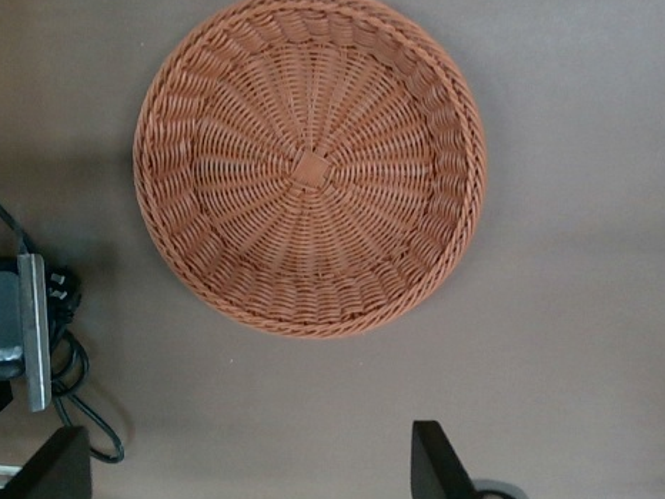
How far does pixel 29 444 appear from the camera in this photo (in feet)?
2.037

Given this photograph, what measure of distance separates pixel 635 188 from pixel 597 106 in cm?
8.7

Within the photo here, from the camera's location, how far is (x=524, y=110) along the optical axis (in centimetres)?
48.8

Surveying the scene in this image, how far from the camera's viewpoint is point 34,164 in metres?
0.520

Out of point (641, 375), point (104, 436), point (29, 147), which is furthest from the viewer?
point (104, 436)

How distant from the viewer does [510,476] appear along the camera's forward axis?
61.0cm

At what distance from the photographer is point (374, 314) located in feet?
1.623

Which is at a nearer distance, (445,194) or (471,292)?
(445,194)

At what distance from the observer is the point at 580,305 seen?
54.4 cm

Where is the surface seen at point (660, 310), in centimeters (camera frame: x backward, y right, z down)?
(-54.2, 32.3, 6.0)

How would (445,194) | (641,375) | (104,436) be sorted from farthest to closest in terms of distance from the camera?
(104,436) > (641,375) > (445,194)

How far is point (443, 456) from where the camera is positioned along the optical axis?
12.4cm

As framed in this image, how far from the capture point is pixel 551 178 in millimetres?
506

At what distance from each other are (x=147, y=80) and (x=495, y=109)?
0.312m

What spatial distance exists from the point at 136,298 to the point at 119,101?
7.62 inches

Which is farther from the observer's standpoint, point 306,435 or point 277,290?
point 306,435

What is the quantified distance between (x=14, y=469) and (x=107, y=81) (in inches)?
17.80

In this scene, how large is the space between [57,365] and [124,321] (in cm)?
9.1

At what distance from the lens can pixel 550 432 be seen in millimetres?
590

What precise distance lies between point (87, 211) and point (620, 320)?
53.2 cm

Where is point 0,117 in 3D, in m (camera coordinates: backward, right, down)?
(-0.507, -0.307, -0.122)

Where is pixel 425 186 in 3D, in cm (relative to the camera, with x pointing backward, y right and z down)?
(-49.2, 8.3, -5.7)

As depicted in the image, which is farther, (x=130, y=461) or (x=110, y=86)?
(x=130, y=461)
